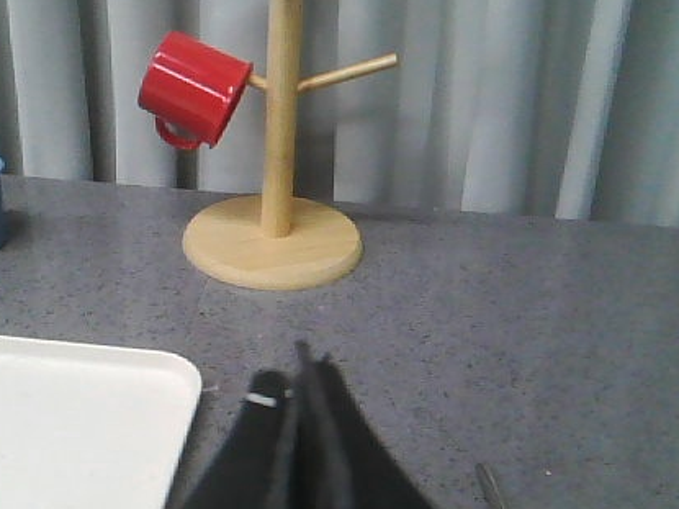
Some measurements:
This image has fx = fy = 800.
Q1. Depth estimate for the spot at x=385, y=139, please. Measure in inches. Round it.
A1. 29 in

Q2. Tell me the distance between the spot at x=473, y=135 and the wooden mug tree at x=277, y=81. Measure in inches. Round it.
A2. 8 in

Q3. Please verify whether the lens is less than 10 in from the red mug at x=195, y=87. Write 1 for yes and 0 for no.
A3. 0

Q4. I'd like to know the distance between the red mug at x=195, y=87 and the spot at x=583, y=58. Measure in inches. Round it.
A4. 13 in

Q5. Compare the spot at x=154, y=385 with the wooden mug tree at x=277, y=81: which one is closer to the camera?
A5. The spot at x=154, y=385

